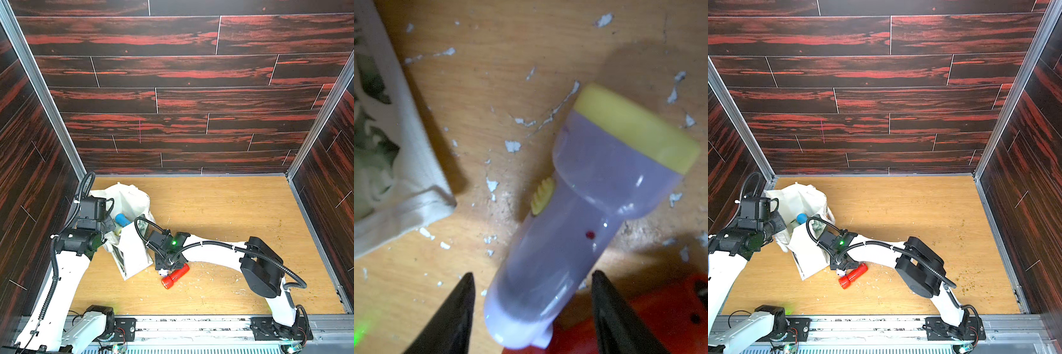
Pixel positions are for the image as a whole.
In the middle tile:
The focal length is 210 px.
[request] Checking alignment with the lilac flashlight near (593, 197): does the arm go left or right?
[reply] Right.
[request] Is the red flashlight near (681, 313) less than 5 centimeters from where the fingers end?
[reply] Nope.
